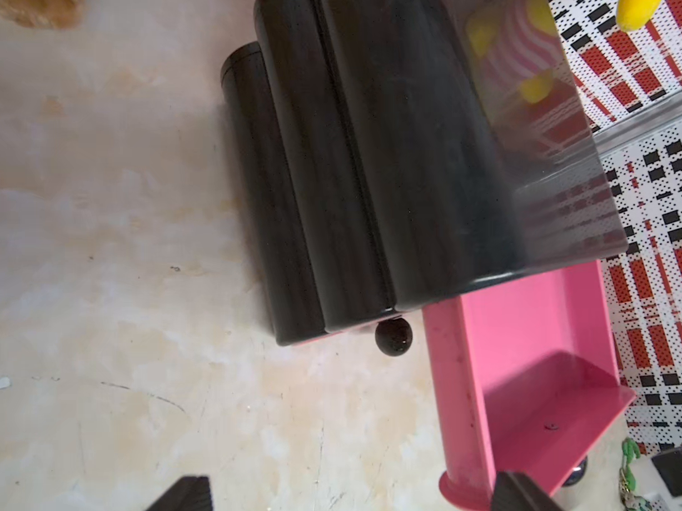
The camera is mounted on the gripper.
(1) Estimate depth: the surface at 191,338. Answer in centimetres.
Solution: 23.5 centimetres
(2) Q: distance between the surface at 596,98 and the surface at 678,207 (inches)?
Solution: 8.9 inches
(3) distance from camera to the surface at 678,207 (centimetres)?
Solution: 63.1 centimetres
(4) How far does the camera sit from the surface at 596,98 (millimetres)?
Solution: 624 millimetres
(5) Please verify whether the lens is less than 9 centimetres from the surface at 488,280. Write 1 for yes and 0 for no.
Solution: 0
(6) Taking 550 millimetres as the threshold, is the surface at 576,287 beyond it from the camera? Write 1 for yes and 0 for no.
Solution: 0
